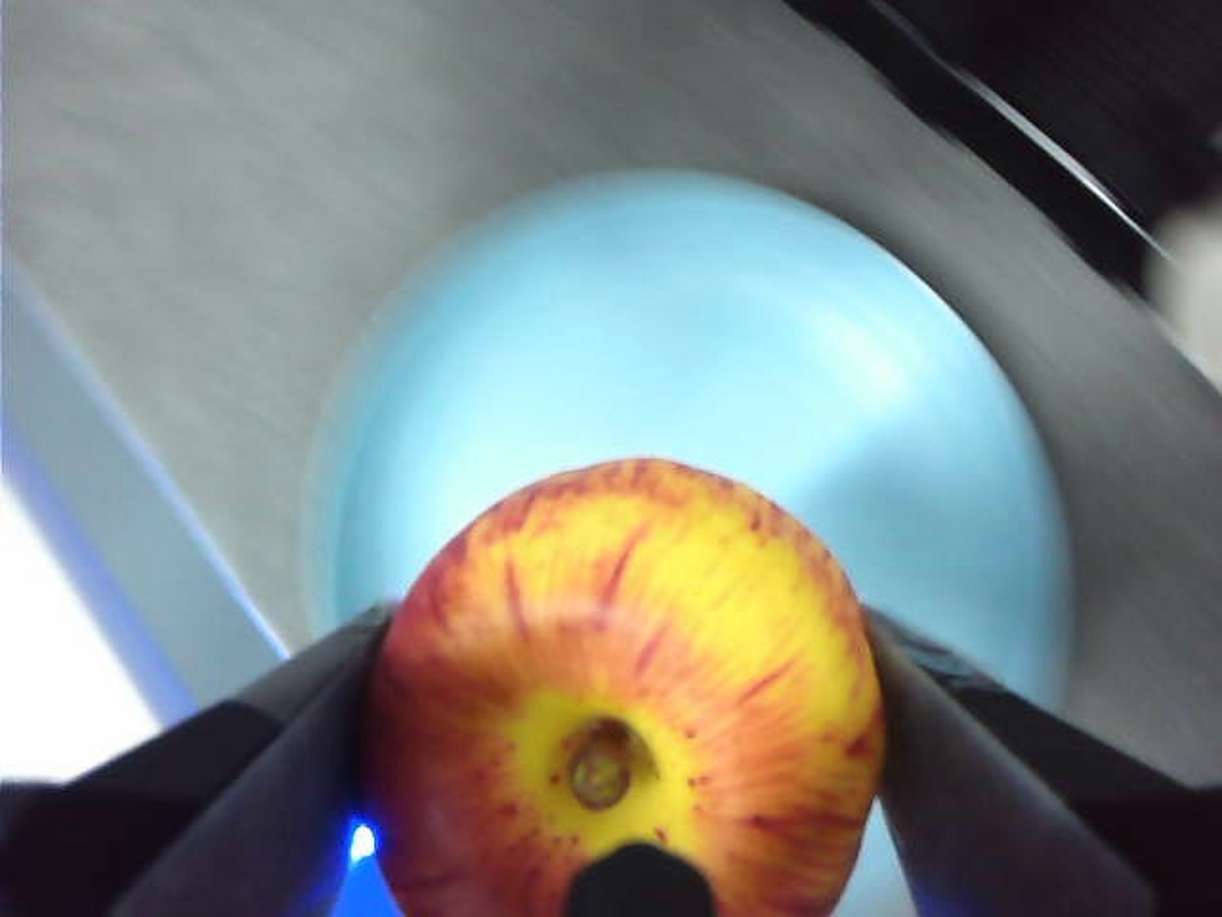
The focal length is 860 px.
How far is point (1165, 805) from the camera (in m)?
0.068
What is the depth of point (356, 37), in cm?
29.8
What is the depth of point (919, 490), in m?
0.235
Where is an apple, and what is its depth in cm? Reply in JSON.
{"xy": [631, 660], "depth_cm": 9.7}
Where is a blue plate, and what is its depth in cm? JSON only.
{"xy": [697, 319], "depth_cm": 25.6}
